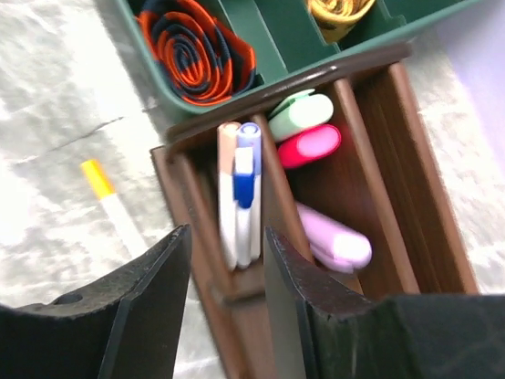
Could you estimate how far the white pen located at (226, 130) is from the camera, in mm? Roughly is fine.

~195 millimeters.

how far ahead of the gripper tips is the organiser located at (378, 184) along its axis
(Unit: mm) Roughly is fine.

~39 millimeters.

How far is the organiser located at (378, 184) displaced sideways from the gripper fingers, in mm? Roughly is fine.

Right: 77 millimeters.

